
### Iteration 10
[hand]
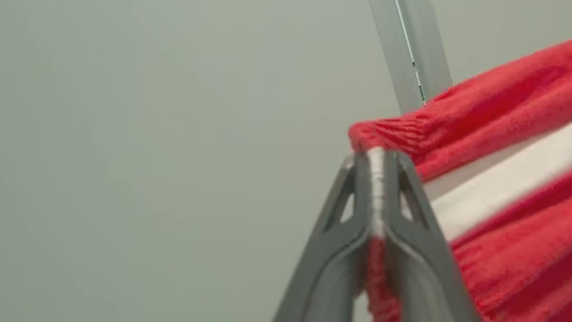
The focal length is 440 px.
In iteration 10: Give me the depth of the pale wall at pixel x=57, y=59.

Approx. 48.6 centimeters.

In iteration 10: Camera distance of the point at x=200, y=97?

Approx. 48.9 centimeters.


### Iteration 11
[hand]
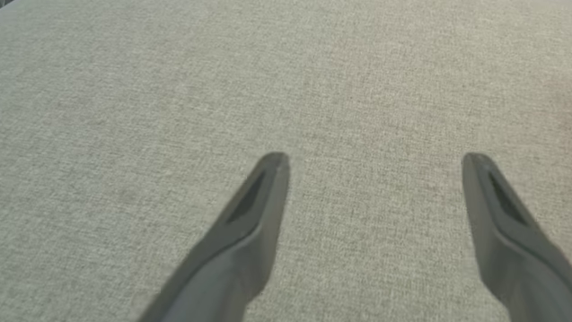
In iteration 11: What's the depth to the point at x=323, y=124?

Approx. 22.7 centimeters.

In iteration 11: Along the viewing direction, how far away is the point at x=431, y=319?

Approx. 15.7 centimeters.

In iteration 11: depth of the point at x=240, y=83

Approx. 25.5 centimeters.

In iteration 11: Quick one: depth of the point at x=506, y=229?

Approx. 7.5 centimeters.

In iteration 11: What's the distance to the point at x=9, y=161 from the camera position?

Approx. 22.3 centimeters.

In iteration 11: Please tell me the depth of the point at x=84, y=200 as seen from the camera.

Approx. 20.4 centimeters.

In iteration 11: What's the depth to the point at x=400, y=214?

Approx. 18.7 centimeters.

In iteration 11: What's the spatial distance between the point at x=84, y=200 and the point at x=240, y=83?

Approx. 10.0 centimeters.

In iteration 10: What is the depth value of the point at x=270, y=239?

Approx. 51.2 centimeters.

